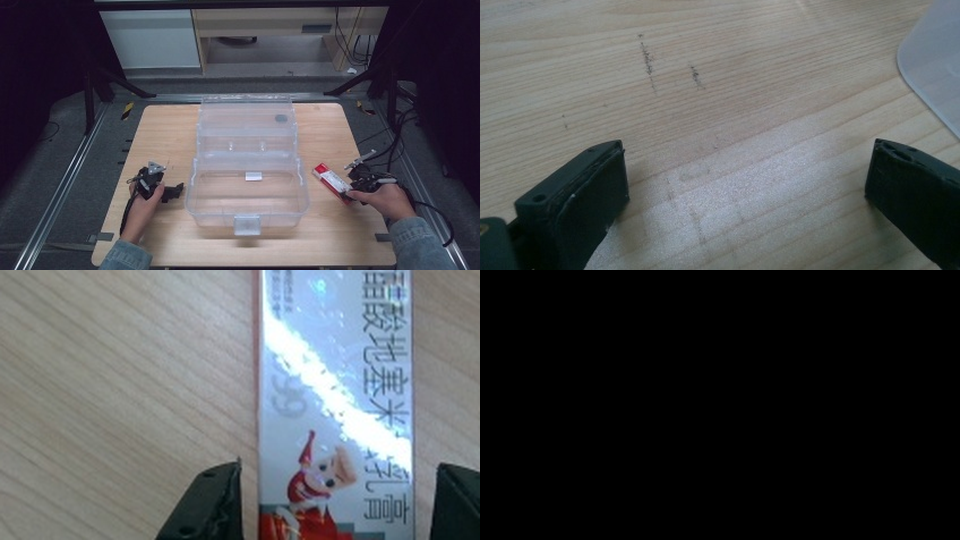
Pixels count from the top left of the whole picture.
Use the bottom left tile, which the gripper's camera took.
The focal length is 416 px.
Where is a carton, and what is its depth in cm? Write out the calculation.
Location: (338, 430)
Edges: (258, 426), (412, 425)
Apparent size = √((412 - 258)² + (426 - 425)²) = 154 px
Physical size ≈ 3.4 cm
Depth = focal length · physical size / apparent size = 416 · 3.4 / 154 = 9.2 cm
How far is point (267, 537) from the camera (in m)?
0.09
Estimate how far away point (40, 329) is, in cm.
12.9
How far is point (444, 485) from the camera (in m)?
0.09
